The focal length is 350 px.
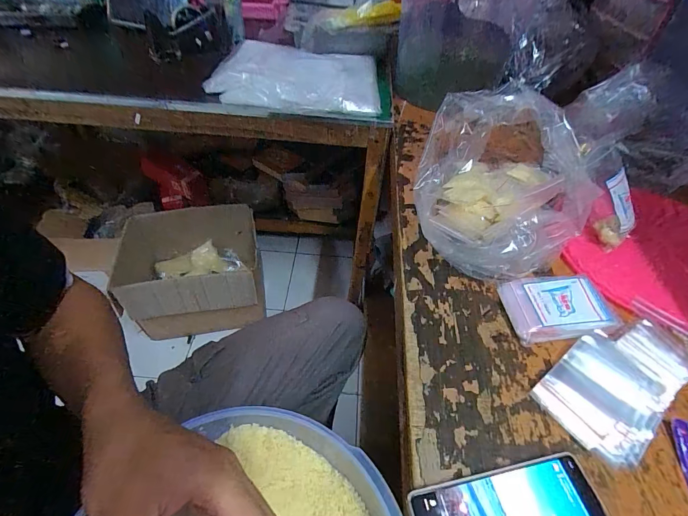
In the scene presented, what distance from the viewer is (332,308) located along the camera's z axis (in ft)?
1.842

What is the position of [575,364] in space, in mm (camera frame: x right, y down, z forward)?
(259, 120, 388)

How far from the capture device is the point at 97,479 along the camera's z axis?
203 mm

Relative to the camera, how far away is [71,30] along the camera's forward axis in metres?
1.009

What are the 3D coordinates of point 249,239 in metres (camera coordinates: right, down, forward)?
(-0.379, -0.075, 1.393)

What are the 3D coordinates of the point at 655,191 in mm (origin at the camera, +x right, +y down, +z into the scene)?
(527, -112, 585)

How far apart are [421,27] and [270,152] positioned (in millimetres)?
738

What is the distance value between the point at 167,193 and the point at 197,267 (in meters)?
0.313

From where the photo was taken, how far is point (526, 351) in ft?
1.339

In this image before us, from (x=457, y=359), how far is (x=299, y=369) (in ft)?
0.772

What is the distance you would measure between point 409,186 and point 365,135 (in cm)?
21.4

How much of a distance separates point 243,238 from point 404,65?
88.8 cm

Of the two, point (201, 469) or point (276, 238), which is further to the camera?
point (276, 238)

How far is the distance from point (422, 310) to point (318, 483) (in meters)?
0.228

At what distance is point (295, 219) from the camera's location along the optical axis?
5.010 feet

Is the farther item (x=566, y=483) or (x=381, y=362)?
(x=381, y=362)

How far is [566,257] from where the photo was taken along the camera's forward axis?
0.484 metres

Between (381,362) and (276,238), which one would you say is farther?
(276,238)

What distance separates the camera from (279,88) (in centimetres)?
71.8

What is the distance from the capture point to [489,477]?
31.2 cm

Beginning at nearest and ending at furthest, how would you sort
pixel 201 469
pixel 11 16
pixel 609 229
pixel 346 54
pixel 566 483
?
pixel 201 469, pixel 566 483, pixel 609 229, pixel 346 54, pixel 11 16

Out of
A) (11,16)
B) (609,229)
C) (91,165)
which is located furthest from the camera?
(91,165)

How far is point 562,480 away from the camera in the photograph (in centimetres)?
31.4
